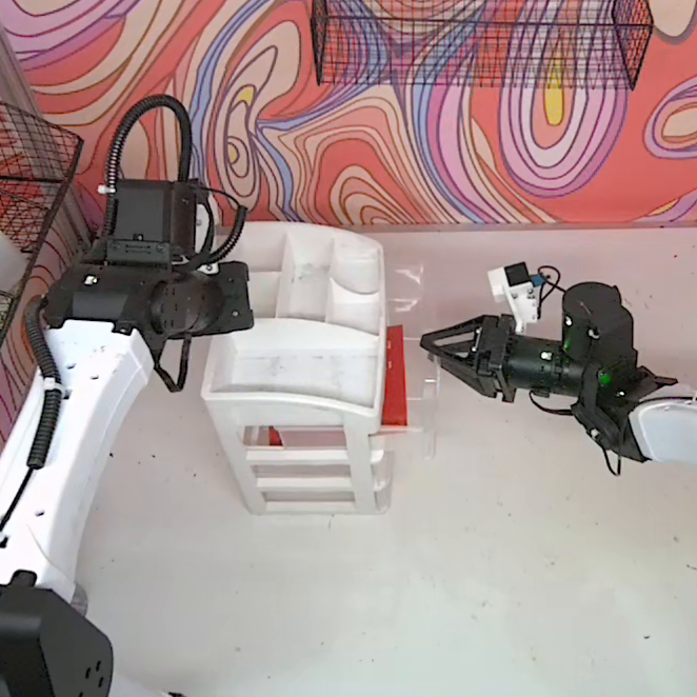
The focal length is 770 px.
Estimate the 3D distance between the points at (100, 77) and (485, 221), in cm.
60.8
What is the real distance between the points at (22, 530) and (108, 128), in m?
0.819
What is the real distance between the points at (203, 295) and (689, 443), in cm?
43.5
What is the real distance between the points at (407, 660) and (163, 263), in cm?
51.1
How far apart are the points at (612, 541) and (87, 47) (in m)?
0.914
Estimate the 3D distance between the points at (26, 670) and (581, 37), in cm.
92.9
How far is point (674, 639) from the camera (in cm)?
83.8
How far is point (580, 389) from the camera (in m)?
0.755
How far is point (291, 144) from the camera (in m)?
1.149
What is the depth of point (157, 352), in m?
0.564
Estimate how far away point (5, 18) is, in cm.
98.3
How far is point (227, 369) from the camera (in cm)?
81.8
